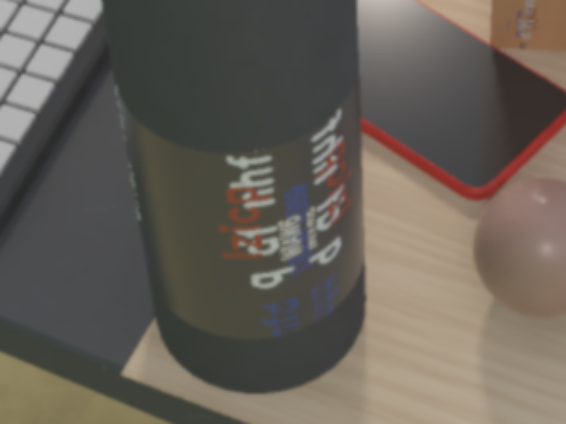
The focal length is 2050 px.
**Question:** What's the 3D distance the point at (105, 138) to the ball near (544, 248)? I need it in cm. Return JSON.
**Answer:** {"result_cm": 21.8}

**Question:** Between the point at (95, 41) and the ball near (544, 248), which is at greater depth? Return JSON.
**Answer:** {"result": "point at (95, 41)"}

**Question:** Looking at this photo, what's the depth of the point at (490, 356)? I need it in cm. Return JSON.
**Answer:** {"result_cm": 83.3}

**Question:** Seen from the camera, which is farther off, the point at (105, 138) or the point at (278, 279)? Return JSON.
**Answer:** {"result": "point at (105, 138)"}

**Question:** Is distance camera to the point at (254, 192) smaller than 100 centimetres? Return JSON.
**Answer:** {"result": true}

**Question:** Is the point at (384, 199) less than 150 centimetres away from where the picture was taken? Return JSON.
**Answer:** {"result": true}

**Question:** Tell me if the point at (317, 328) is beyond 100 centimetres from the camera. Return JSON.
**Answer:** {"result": false}

